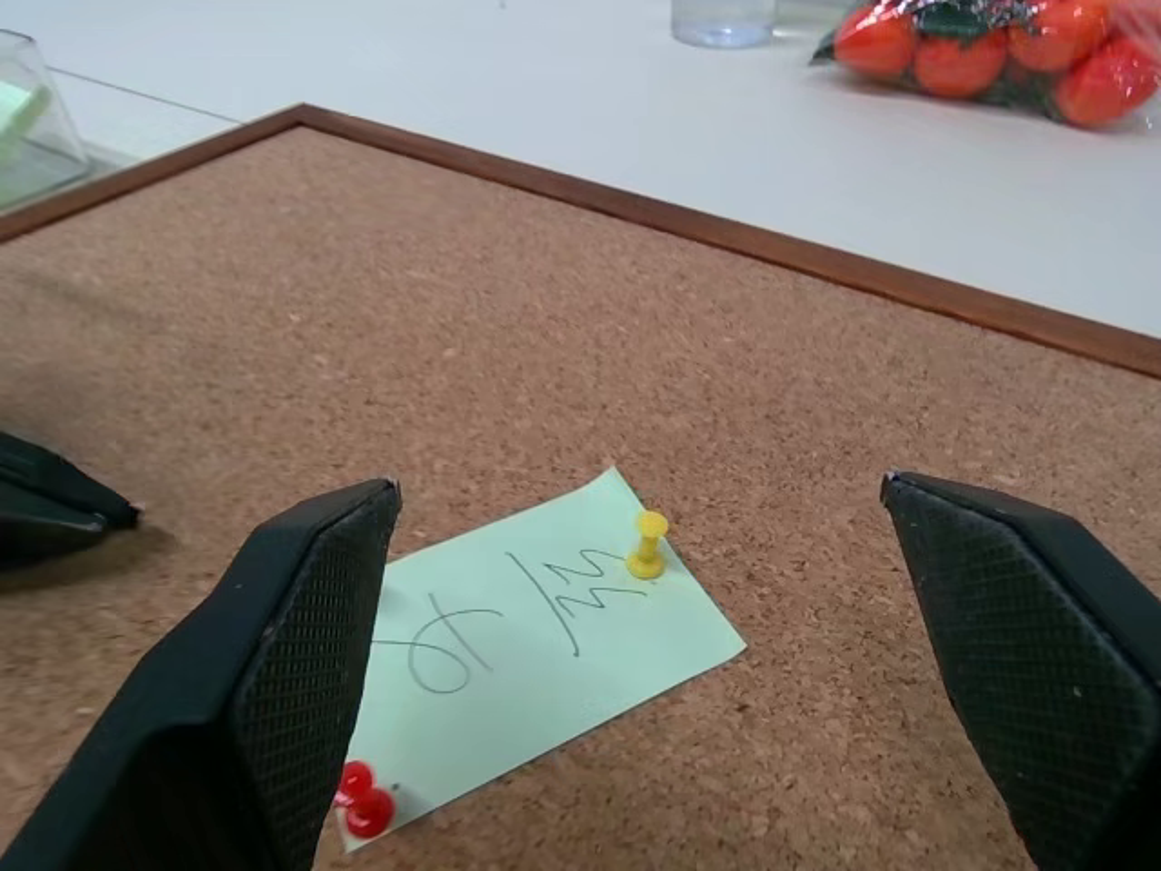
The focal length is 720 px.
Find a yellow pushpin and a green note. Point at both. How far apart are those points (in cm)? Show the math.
Yellow pushpin: pixel (646, 547), depth ≈ 14.1 cm
Green note: pixel (528, 661), depth ≈ 13.1 cm
Gap across the image ≈ 3.0 cm
Depth gap = 14.1 − 13.1 = 1.0 cm
Distance = √(gap across the image² + depth gap²) = √(3.0² + 1.0²) = 3.2 cm
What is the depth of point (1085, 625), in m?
0.063
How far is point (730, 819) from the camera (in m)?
0.111
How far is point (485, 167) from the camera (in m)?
0.294
